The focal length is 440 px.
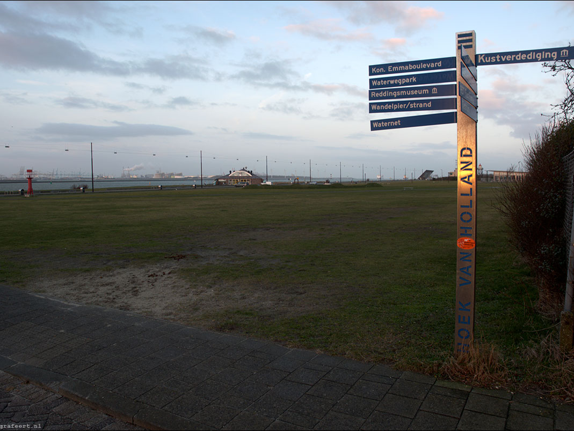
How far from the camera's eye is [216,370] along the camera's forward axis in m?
4.16

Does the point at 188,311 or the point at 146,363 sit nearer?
the point at 146,363

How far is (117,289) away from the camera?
7518mm

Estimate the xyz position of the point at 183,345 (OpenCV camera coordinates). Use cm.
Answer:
(-114, 144, 483)

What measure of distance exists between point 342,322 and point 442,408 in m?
2.19

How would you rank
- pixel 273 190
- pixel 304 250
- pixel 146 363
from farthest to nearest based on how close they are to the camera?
pixel 273 190 → pixel 304 250 → pixel 146 363

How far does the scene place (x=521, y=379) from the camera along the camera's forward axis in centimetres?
376

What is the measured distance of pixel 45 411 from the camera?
3.67 m

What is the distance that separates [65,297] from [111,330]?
7.07ft

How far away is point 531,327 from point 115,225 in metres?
15.5

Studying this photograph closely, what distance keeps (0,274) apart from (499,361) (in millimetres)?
9045

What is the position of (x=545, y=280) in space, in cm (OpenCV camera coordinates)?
(301, 76, 521)

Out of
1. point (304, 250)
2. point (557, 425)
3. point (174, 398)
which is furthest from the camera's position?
point (304, 250)

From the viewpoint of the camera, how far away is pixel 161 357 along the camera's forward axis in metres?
4.50

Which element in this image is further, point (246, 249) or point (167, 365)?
point (246, 249)

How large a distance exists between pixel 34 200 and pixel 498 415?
4233 cm

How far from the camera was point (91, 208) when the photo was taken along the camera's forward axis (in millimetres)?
27338

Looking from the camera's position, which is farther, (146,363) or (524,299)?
(524,299)

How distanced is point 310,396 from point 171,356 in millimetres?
1662

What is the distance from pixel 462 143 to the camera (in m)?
3.92

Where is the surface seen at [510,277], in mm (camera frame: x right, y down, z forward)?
(3776, 1050, 7533)

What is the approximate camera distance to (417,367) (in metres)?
4.08

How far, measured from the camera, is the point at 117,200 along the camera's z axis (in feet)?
118
